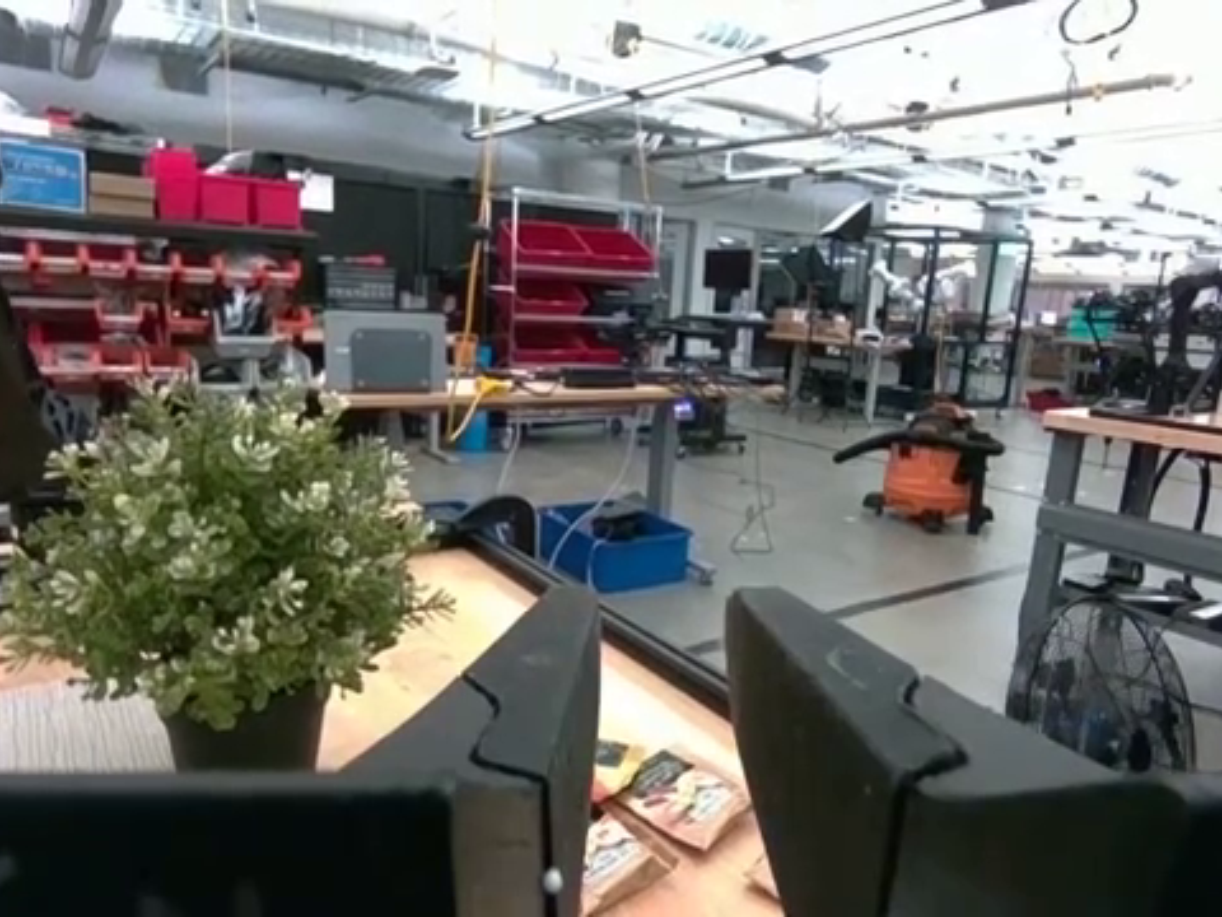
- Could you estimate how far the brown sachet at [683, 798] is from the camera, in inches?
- 17.3 in
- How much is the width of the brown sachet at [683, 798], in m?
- 0.059 m
